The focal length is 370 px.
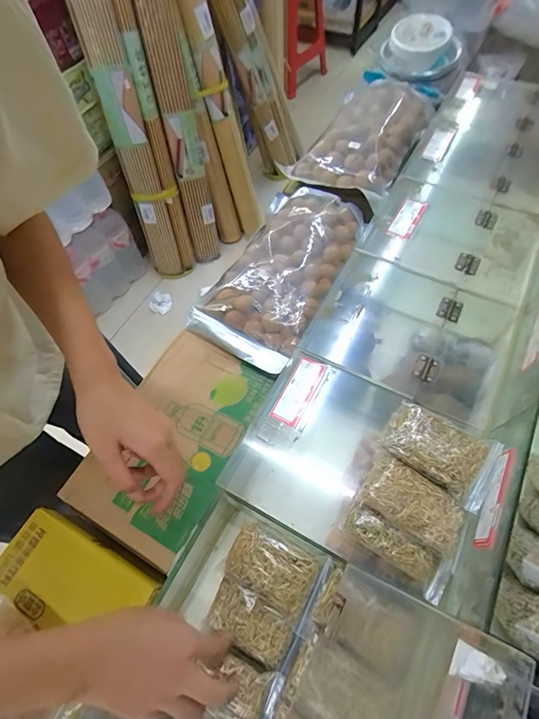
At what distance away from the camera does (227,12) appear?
1227mm

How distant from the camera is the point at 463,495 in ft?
1.181

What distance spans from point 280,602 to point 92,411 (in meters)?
0.274

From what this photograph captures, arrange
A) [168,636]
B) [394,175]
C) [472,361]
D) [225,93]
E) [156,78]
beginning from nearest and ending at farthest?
[168,636], [472,361], [394,175], [156,78], [225,93]

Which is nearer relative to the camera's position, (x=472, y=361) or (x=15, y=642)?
(x=15, y=642)

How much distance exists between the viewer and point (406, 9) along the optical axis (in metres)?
1.023

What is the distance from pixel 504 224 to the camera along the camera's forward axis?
0.602m

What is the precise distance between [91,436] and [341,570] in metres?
0.288

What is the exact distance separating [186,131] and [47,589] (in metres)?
1.283

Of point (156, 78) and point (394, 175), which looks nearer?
point (394, 175)

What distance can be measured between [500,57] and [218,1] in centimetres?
88.7

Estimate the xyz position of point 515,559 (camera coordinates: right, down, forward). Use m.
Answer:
(0.218, 0.177, 0.330)

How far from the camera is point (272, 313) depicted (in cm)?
56.5

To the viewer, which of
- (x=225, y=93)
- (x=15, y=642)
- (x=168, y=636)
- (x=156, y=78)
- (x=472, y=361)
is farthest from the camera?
(x=225, y=93)

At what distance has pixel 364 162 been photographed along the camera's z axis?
2.214ft

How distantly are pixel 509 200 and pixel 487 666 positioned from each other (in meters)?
0.643

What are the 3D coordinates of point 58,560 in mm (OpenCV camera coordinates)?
(-250, 238, 440)

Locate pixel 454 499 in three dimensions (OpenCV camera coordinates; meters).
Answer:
(0.181, 0.137, 0.363)

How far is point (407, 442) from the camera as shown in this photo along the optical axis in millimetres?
382

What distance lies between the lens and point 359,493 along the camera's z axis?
363mm

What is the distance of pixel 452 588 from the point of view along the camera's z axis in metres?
0.325

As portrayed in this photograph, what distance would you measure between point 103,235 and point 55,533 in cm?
114.8

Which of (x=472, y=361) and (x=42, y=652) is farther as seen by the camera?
(x=472, y=361)
